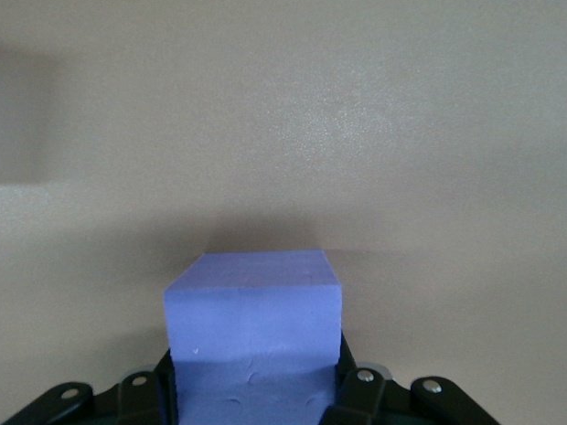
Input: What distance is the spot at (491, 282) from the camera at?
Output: Maybe 17.8 centimeters.
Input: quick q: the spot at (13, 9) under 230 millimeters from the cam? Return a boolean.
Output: True
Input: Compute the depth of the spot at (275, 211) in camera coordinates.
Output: 17.3 centimeters.
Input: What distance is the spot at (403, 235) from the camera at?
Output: I'd estimate 17.5 centimeters.
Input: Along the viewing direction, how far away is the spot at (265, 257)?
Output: Approximately 16.0 centimeters.
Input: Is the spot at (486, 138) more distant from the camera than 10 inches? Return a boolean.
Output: False
